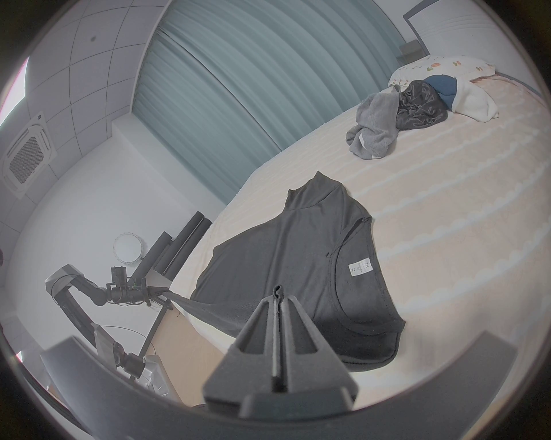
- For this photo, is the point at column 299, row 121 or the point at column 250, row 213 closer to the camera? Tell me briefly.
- The closer one is the point at column 250, row 213.
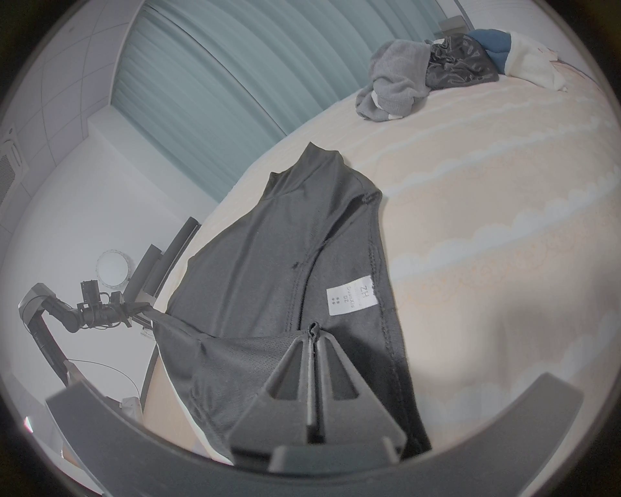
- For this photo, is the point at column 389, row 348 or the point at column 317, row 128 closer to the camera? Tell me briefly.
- The closer one is the point at column 389, row 348.
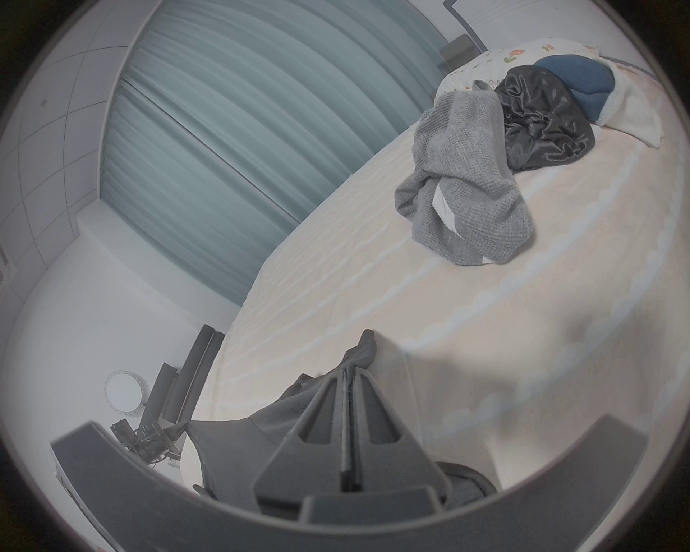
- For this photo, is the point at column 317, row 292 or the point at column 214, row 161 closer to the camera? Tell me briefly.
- The closer one is the point at column 317, row 292.
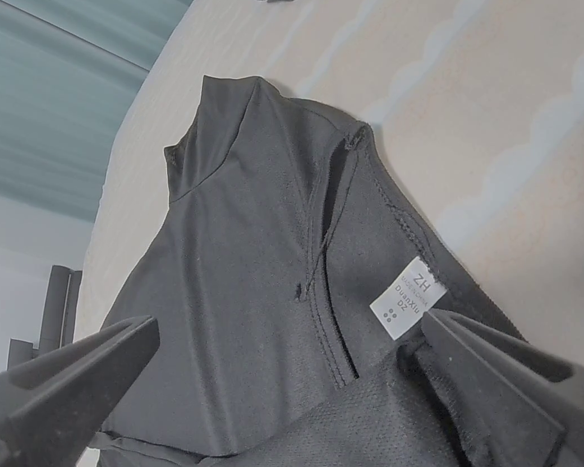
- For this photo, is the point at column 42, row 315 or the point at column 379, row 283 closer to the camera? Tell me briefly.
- The closer one is the point at column 379, row 283.
